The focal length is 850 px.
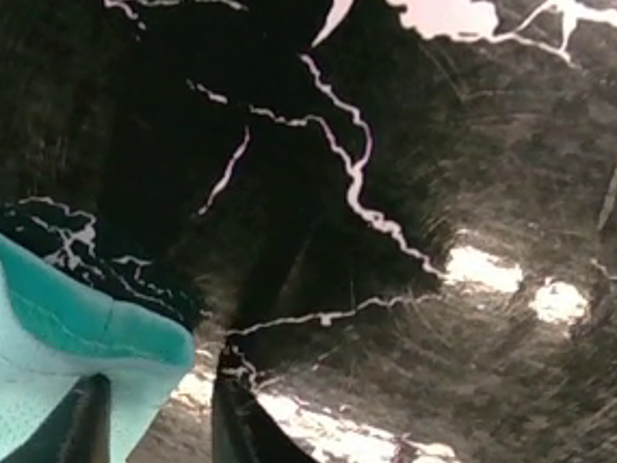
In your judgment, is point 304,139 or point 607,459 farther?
point 607,459

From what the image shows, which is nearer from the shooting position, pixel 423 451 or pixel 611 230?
pixel 611 230

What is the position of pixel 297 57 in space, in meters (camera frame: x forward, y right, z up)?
(0.119, -0.002, 0.024)

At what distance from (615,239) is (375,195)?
0.115ft

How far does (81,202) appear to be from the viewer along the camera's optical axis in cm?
13.2

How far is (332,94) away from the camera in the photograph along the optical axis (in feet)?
0.40

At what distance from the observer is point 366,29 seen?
4.61 inches

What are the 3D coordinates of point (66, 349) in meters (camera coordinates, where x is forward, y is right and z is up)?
(0.137, -0.041, -0.020)

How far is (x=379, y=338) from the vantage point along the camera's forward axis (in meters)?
0.14

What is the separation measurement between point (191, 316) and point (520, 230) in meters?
0.05

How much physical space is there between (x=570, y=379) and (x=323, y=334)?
4.0cm

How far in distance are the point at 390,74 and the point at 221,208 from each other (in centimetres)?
3.2

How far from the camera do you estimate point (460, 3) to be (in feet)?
0.38

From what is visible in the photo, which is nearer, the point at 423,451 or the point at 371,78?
the point at 371,78

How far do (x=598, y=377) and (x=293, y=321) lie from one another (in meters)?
0.05

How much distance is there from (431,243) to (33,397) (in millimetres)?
72

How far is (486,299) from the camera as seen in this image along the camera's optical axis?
5.40 inches

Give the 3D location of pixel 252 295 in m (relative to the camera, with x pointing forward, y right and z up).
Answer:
(0.139, -0.009, -0.010)

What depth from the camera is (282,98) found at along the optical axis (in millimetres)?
122

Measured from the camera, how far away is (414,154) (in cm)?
12.6

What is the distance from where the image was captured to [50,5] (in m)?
0.12
